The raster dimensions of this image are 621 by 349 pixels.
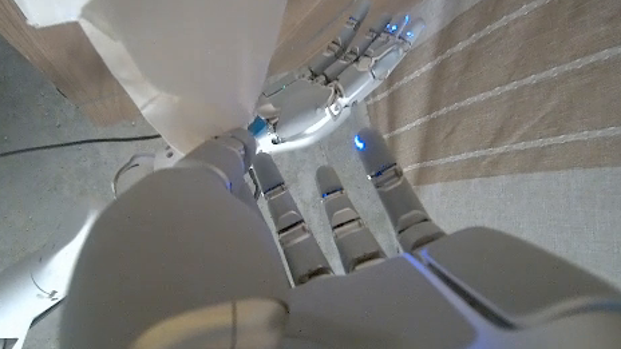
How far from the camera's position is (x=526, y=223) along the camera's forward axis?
0.694 metres

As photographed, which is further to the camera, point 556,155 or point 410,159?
point 410,159

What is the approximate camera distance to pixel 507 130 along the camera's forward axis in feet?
2.213

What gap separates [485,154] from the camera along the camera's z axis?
2.381 feet

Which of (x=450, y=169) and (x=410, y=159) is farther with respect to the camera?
(x=410, y=159)

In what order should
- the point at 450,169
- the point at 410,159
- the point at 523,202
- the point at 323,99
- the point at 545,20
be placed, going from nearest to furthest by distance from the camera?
the point at 323,99 → the point at 545,20 → the point at 523,202 → the point at 450,169 → the point at 410,159

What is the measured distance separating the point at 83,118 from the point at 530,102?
0.934 metres

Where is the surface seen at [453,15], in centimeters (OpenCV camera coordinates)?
(28.3, -29.7, 70.0)

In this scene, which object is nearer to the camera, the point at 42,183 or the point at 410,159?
the point at 42,183

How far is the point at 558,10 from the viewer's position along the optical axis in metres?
0.563

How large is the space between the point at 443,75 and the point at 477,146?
16.5 centimetres

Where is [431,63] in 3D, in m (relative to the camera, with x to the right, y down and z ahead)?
(0.270, -0.232, 0.771)

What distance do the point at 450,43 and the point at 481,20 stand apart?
0.069m

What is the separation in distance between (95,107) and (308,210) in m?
0.624

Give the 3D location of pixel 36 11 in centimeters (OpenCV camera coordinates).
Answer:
(-22.0, -12.1, 21.7)

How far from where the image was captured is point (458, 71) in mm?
724

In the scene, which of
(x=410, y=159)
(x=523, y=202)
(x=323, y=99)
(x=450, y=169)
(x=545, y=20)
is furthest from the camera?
(x=410, y=159)

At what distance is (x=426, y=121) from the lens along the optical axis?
0.827 m

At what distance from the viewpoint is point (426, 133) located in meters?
0.838

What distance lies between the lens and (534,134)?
0.639 metres

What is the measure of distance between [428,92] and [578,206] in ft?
1.162

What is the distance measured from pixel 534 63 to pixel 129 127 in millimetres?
842

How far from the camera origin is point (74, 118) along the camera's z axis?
2.092 ft
